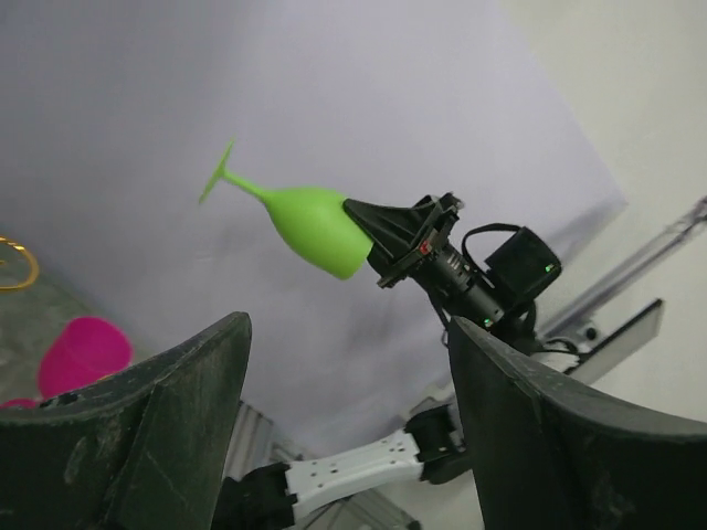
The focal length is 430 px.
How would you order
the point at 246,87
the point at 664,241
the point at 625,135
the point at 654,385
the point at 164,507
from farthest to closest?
the point at 654,385 → the point at 625,135 → the point at 664,241 → the point at 246,87 → the point at 164,507

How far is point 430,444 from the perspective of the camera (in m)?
0.64

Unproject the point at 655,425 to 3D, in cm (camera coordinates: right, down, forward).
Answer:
(4.5, 2.3, 6.3)

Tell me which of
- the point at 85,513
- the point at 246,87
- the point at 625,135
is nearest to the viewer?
the point at 85,513

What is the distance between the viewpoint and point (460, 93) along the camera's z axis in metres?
0.74

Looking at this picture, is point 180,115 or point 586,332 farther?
point 586,332

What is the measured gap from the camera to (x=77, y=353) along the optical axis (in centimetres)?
53.9

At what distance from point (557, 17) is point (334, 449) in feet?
3.13

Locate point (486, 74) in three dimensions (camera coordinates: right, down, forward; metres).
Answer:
(0.231, -0.332, 0.738)

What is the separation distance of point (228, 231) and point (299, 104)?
10.00 inches

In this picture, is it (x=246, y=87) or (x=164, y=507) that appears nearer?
(x=164, y=507)

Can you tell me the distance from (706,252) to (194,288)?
1.06m

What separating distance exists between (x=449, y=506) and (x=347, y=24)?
1103 mm

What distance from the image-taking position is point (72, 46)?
668 millimetres

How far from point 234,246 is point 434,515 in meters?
0.85

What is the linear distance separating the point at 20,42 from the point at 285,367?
703 millimetres

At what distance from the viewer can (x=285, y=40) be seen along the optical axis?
67.9 centimetres

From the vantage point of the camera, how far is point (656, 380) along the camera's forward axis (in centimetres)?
102.1

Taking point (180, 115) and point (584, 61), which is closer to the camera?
point (180, 115)

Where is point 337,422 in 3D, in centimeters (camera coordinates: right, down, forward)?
(-3.2, 33.5, 93.7)

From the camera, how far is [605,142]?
0.82 metres

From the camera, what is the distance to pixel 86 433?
63 millimetres

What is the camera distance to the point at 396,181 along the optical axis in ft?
2.56
